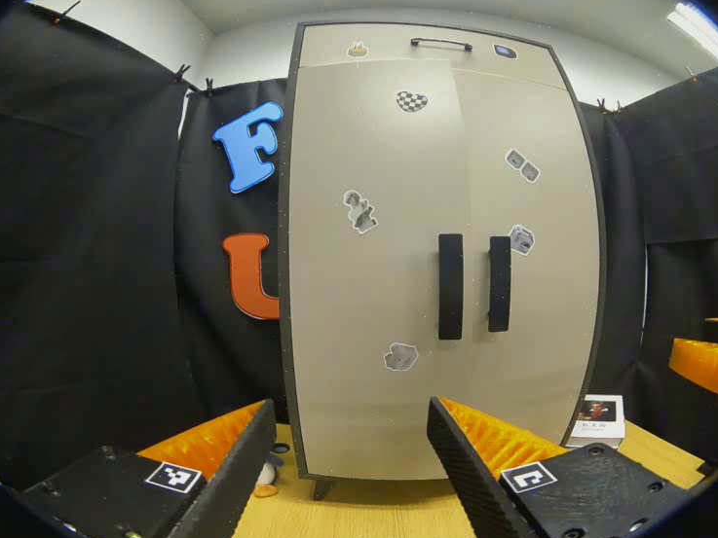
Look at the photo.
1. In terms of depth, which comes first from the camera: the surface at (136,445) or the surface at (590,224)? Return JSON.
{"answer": "surface at (590,224)"}
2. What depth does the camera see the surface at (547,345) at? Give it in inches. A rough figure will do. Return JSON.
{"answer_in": 16}
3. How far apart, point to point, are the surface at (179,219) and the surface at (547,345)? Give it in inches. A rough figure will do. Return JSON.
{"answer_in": 45}
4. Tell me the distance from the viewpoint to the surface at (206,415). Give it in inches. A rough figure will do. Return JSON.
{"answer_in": 40}
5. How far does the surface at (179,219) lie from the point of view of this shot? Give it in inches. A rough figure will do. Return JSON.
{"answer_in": 38}
